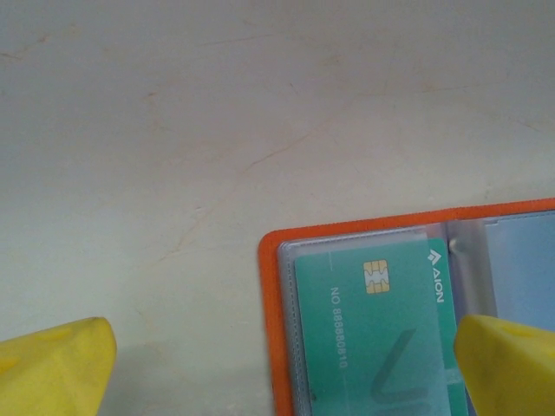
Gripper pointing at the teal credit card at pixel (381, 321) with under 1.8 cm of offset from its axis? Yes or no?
No.
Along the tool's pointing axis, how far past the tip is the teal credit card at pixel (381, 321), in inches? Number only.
0.7
